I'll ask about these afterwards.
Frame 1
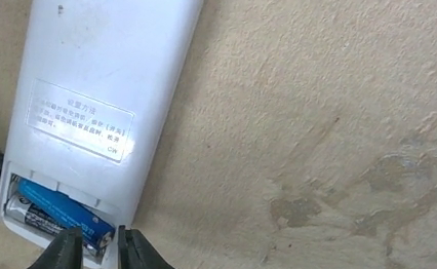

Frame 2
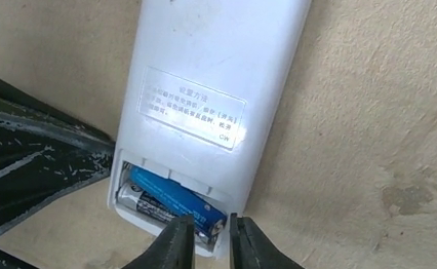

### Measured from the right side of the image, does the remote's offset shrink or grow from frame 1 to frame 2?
shrink

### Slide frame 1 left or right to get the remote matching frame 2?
right

